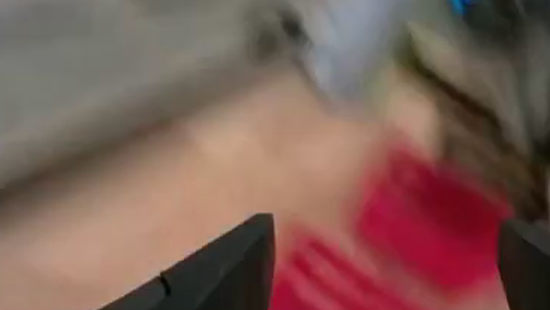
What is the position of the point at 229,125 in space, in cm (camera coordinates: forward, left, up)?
(46.1, 4.1, 2.8)

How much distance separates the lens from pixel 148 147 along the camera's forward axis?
0.408m

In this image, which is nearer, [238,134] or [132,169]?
[132,169]

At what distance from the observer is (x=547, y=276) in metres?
0.079

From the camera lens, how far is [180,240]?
35.6 centimetres

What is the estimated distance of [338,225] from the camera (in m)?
0.417

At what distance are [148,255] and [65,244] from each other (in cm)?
5.1

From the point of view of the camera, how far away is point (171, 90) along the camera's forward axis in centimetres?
46.8

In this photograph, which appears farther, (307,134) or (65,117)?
(307,134)

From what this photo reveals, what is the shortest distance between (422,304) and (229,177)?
0.619 feet

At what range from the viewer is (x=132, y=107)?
433mm

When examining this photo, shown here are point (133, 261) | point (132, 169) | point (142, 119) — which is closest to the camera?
point (133, 261)

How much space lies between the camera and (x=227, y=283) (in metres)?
0.077

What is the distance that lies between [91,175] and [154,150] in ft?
0.180

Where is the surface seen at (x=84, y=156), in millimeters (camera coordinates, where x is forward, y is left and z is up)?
(380, 139, -1)

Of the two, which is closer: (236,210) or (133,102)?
(236,210)

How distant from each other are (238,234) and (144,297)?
0.092 feet

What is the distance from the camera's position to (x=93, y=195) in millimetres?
359

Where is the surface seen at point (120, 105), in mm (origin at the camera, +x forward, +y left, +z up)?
(430, 129, 42)

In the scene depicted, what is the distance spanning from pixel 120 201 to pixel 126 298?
1.005ft

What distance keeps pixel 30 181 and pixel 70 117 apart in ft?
0.231

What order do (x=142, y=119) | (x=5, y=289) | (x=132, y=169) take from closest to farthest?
(x=5, y=289)
(x=132, y=169)
(x=142, y=119)

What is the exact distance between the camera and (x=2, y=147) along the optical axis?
14.17 inches
